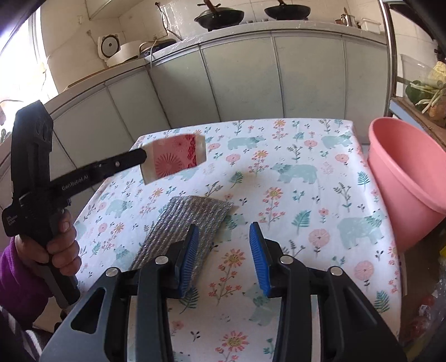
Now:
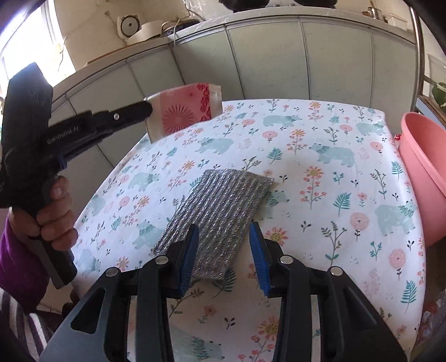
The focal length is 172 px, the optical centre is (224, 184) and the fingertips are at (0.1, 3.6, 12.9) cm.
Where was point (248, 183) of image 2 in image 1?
[209, 208]
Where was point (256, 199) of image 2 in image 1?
[215, 224]
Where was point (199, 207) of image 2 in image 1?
[165, 232]
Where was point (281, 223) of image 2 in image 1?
[239, 244]
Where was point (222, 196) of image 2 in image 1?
[185, 222]
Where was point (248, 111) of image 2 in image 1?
[215, 135]
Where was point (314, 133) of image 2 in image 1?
[276, 152]
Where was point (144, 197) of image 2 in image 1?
[120, 224]
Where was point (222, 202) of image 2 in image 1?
[185, 228]
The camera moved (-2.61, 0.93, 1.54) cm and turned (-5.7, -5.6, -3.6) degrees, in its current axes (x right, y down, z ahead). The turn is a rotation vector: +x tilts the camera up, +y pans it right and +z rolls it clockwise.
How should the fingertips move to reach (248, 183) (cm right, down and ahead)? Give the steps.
In image 1: (209, 208)
Lens distortion: small
Corrected for the turn = (209, 208) rotated by (5.7, 5.6, 3.6) degrees = (225, 190)
Shift in x = 225 - 248 = -23 px
Pixels from centre = 225 - 224 = 1 px
Depth = (focal length * move right - pixels from centre * move ahead) / shift = (172 * (-2.61) - 1 * 1.54) / (-23) = (-448.92 - 1.54) / (-23) = -450.46 / (-23) = 19.6 cm
Right of the camera = (x - centre x) * depth / focal length = (248 - 224) * 19.6 / 172 = 2.7 cm
Down from the camera = (y - centre y) * depth / focal length = (183 - 184) * 19.6 / 172 = -0.1 cm
From the fingertips = (right, down, depth) - fingertips = (2.7, -0.1, 19.6) - (0.1, 3.6, 12.9) = (2.6, -3.7, 6.7) cm
Would the fingertips close on that exact spot? no
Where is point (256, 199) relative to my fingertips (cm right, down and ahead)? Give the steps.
In image 1: (215, 224)
Lens distortion: small
Corrected for the turn = (215, 224) rotated by (5.7, 5.6, 3.6) degrees = (230, 206)
Shift in x = 230 - 256 = -26 px
Pixels from centre = 230 - 224 = 6 px
Depth = (focal length * move right - pixels from centre * move ahead) / shift = (172 * (-2.61) - 6 * 1.54) / (-26) = (-448.92 - 9.24) / (-26) = -458.16 / (-26) = 17.6 cm
Right of the camera = (x - centre x) * depth / focal length = (256 - 224) * 17.6 / 172 = 3.3 cm
Down from the camera = (y - centre y) * depth / focal length = (199 - 184) * 17.6 / 172 = 1.5 cm
From the fingertips = (right, down, depth) - fingertips = (3.3, 1.5, 17.6) - (0.1, 3.6, 12.9) = (3.2, -2.1, 4.7) cm
Would the fingertips close on that exact spot? no
